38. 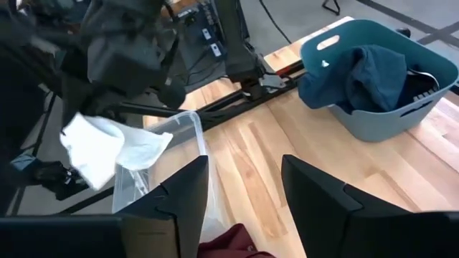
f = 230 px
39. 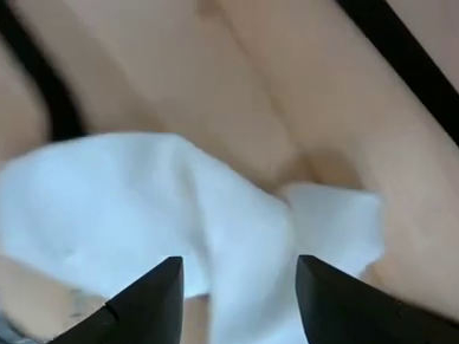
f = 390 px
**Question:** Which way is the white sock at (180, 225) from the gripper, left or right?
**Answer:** left

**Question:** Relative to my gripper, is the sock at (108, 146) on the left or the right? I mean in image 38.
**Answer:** left

